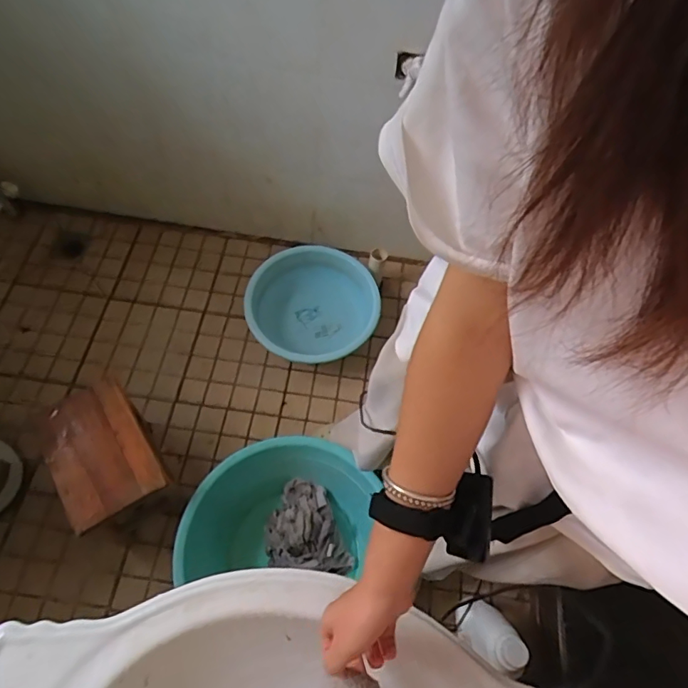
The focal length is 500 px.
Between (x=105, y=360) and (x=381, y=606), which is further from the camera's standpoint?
(x=105, y=360)

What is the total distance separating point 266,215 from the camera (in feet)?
5.144

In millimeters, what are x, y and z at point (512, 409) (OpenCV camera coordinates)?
(136, 53, 402)

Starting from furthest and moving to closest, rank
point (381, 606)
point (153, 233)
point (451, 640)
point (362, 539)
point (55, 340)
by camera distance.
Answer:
point (153, 233), point (55, 340), point (362, 539), point (451, 640), point (381, 606)

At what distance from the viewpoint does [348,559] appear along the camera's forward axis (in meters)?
1.226

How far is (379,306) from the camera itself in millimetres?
1515

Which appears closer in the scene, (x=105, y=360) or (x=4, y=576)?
(x=4, y=576)

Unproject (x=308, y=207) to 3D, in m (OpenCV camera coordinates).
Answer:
(-0.111, -0.430, 1.574)

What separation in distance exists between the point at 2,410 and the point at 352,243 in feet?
3.846

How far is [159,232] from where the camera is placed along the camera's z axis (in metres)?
1.871

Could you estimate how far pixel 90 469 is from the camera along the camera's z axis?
1.100 m

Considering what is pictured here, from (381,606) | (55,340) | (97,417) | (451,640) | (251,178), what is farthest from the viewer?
(55,340)

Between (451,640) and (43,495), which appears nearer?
(451,640)

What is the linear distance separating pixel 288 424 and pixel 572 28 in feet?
4.223

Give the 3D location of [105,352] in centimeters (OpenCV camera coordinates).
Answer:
(-71.8, 2.7, 150.6)

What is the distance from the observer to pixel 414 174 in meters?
0.279

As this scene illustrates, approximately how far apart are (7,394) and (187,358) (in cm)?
49.1

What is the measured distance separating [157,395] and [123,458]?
15.71 inches

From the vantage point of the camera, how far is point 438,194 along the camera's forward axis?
0.277 m

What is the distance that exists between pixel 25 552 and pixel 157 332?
0.650m

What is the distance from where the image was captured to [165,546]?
126.0cm

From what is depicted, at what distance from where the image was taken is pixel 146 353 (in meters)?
1.483

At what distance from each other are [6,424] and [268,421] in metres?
0.714
